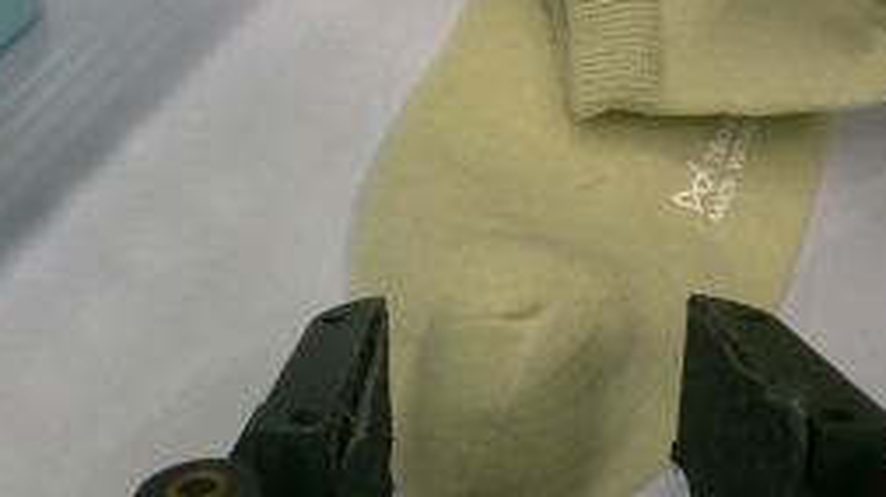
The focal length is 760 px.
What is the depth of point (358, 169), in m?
0.146
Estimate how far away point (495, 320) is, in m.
0.126
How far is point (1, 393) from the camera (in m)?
0.132
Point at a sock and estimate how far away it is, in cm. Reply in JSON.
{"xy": [551, 222], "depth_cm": 14.3}
